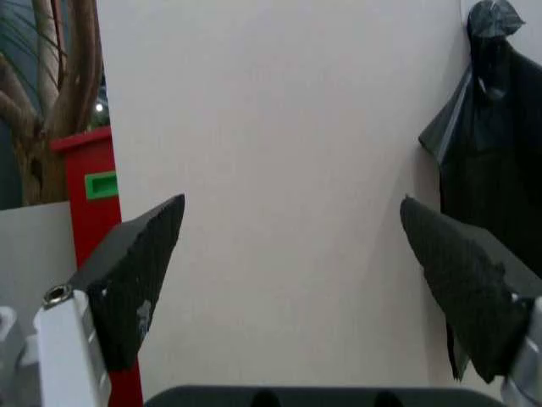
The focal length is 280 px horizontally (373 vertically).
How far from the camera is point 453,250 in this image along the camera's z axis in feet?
0.293

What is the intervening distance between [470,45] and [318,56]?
0.790 ft

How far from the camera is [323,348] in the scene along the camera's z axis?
1.479 ft

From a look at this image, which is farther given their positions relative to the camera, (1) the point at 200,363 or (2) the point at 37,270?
(2) the point at 37,270

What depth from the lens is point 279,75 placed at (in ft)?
1.434

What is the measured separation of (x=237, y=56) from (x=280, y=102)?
0.285 ft

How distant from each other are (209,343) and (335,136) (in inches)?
12.69

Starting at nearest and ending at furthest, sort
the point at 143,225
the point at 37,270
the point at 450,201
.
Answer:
1. the point at 143,225
2. the point at 450,201
3. the point at 37,270

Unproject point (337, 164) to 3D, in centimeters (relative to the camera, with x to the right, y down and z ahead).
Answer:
(10.9, -5.1, 44.5)

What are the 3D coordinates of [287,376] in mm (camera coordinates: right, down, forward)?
(29, 208, 449)

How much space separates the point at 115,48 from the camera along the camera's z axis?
1.398 feet

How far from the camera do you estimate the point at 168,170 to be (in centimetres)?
43.3

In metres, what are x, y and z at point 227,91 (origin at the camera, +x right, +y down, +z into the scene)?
(-0.067, -0.136, 0.434)

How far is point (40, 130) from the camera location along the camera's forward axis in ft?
2.394

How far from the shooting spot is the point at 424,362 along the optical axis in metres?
0.459

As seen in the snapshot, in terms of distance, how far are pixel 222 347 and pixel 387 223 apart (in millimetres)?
309

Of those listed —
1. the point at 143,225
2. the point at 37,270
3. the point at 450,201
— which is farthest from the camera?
the point at 37,270

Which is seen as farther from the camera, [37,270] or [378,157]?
[37,270]

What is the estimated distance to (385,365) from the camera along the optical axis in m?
0.454

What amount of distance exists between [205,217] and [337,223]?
0.698 feet

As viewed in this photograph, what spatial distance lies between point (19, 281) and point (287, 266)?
591 mm

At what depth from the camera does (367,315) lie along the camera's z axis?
45.3 cm
